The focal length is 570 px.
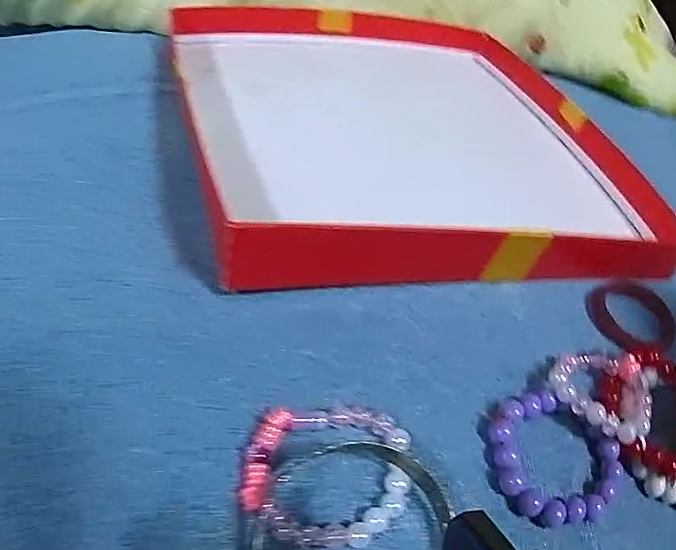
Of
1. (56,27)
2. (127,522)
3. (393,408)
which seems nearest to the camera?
(127,522)

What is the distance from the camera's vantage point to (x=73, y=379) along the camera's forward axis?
167mm

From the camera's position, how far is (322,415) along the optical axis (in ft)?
0.577

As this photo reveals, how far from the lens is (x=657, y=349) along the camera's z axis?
0.229 m

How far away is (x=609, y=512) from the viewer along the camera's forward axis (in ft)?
0.581

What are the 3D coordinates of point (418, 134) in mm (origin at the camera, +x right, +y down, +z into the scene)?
(49, -82, 324)

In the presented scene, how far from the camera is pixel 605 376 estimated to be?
0.214 metres

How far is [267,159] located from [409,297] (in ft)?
0.333

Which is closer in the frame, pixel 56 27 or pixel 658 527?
pixel 658 527

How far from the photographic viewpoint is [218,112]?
0.991 ft

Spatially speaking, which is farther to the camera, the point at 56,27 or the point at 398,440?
the point at 56,27

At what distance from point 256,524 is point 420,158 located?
0.711ft

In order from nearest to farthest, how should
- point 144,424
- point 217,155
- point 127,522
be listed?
point 127,522, point 144,424, point 217,155

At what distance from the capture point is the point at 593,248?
0.807 ft

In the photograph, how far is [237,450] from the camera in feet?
0.538

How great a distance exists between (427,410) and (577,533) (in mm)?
71

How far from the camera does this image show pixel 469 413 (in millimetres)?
193

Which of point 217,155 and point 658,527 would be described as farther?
point 217,155

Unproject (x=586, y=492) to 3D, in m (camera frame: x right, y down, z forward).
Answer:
(0.095, 0.073, 0.181)

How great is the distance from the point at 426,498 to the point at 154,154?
20.4cm

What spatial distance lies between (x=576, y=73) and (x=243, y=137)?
0.378 metres

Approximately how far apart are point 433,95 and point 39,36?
0.993ft

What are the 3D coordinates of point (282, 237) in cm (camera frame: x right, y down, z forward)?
(-1.9, -1.3, 19.4)
